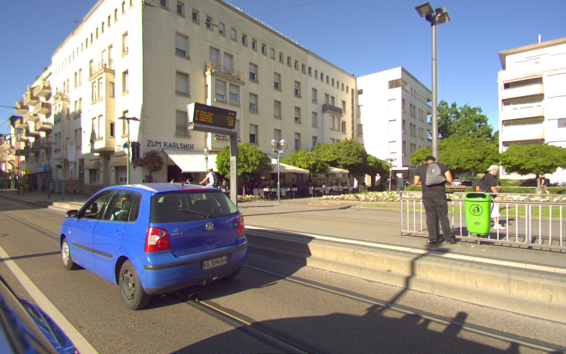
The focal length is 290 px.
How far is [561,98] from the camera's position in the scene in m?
36.6

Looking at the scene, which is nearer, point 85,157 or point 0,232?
point 0,232

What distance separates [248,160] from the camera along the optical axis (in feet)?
69.9

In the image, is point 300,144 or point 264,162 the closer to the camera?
point 264,162

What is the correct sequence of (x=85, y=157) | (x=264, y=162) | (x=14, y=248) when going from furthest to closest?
(x=85, y=157) > (x=264, y=162) > (x=14, y=248)

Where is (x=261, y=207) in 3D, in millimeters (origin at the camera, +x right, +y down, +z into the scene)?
(-220, 394, 3743)

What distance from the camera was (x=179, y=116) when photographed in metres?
25.5

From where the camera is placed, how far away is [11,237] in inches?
318

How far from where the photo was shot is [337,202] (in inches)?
739

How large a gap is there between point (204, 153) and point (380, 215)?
19076 millimetres

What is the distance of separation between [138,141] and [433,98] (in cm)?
2253

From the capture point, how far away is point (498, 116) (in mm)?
40447

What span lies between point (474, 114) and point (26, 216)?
263ft

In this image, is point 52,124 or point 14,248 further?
point 52,124

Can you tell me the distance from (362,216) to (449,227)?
5347 mm

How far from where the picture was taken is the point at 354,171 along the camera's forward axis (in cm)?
3611

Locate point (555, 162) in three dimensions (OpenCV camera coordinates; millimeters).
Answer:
(23556, -1129, 25045)

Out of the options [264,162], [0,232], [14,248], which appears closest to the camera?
[14,248]

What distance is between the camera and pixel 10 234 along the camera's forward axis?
8.65 metres

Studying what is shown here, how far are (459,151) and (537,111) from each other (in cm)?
1666

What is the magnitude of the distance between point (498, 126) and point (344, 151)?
80.0 ft

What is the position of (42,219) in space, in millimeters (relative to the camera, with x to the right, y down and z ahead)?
(-10039, 1782, 12478)

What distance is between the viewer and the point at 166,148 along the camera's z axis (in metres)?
24.2
